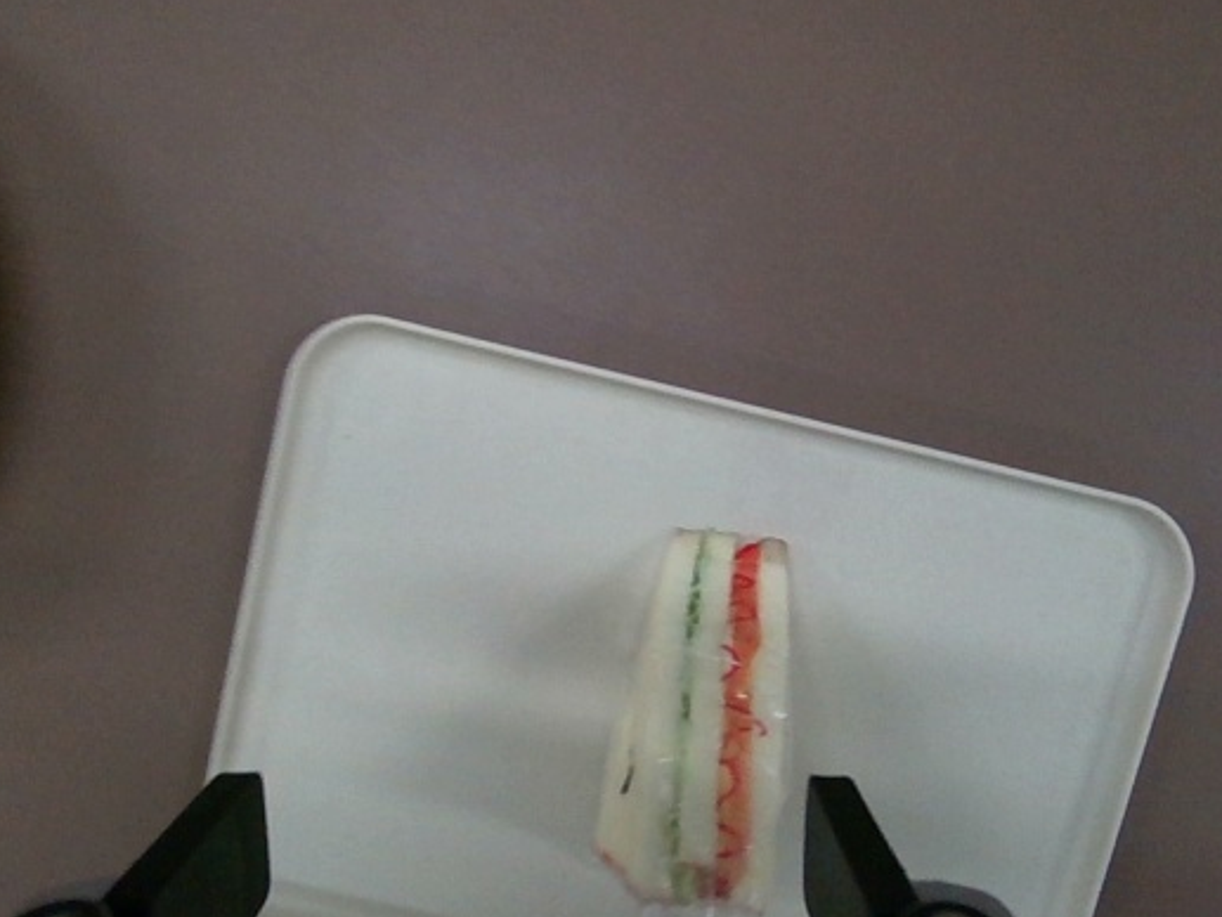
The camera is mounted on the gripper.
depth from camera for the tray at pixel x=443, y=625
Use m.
Approx. 0.382 m.
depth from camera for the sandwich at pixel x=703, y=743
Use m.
Approx. 0.332 m.
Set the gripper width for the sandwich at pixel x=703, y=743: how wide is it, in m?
Approx. 0.066 m.
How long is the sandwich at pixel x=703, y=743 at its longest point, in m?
Approx. 0.142 m.
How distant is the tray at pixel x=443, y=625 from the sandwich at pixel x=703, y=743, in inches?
Approx. 4.7 in.
